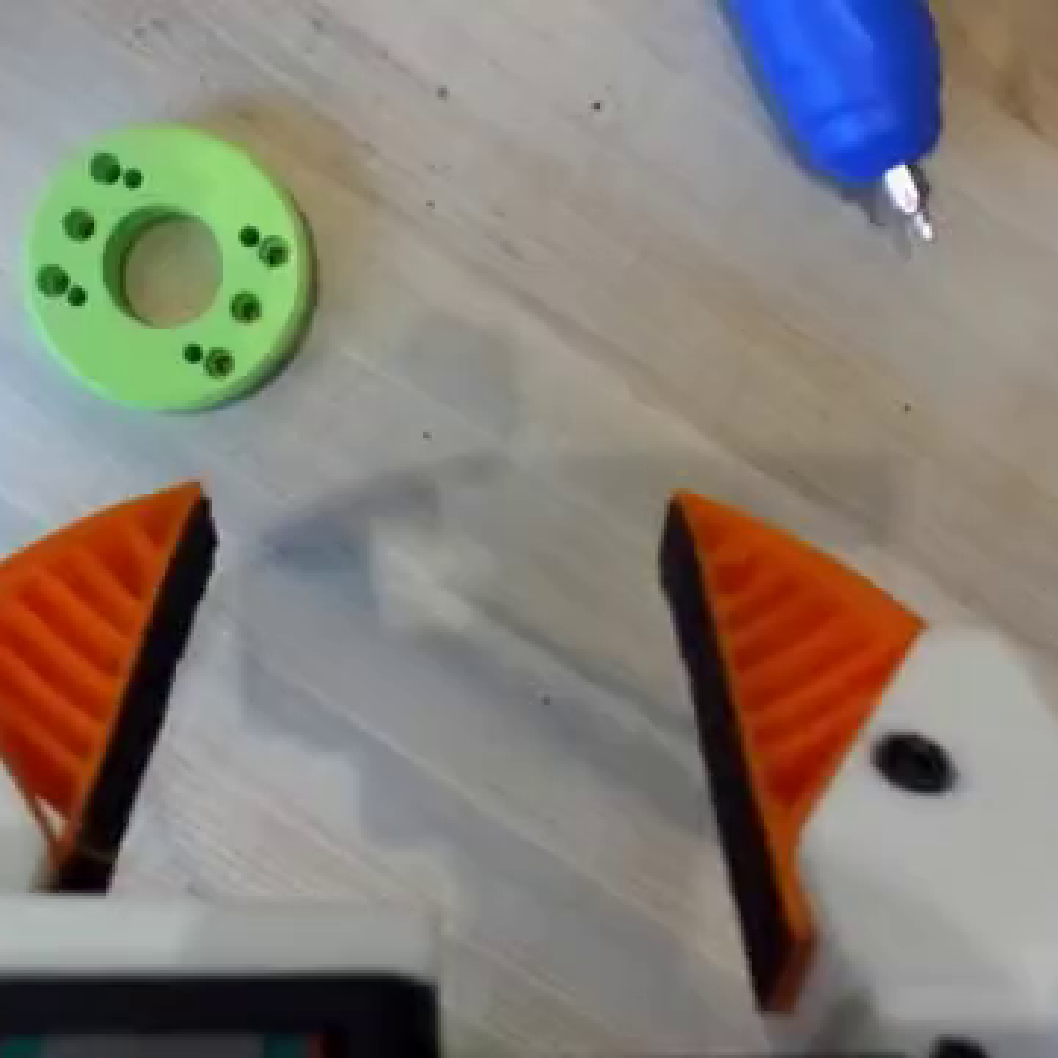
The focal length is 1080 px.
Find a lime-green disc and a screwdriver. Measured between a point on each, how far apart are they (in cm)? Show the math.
Lime-green disc: pixel (157, 174), depth: about 33.3 cm
Screwdriver: pixel (841, 54), depth: about 30.7 cm
Difference in the image plane: about 20.3 cm
Depth difference = 33.3 - 30.7 = 2.6 cm
Straight-line distance = sqrt(difference in the image plane^2 + depth difference^2) = sqrt(20.3^2 + 2.6^2) = 20.5 cm
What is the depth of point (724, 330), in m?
0.351
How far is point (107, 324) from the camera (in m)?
0.336
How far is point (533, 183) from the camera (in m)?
0.350
